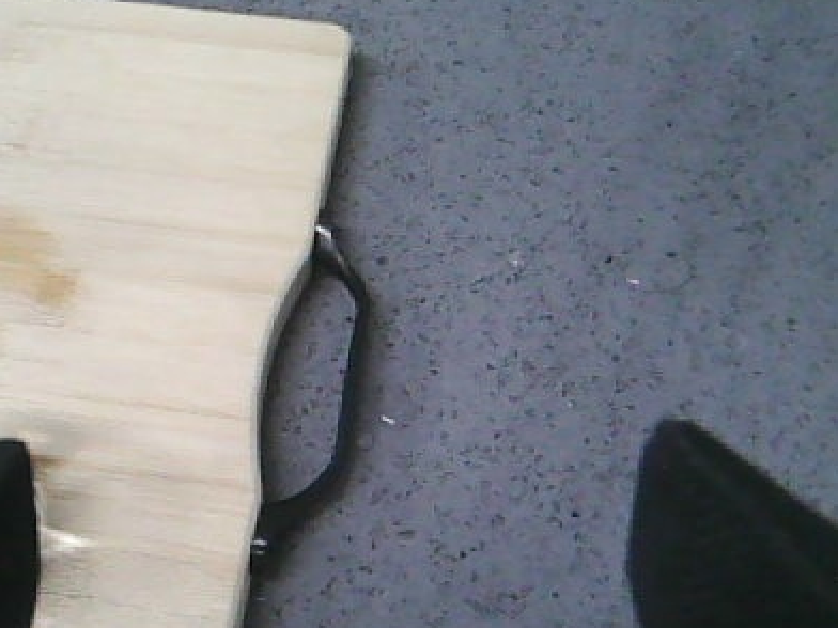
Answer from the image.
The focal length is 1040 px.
(1) In which vertical direction, as seen in the image, should the gripper move to get closer to the black loop handle at <283, 515>?
Solution: down
(2) Would you say my fingertips are to the right of the black loop handle at <283, 515>?
Solution: yep
(3) Name the horizontal side of the gripper, as seen in the picture, where the board at <54, 189> is.
Solution: left
(4) Considering only the vertical axis of the image, is the black loop handle at <283, 515> down or up from the board at <54, 189>?
Solution: down
(5) Will the fingertips go beyond the board at <54, 189> if the gripper is pushed forward 10 cm?
Solution: nope
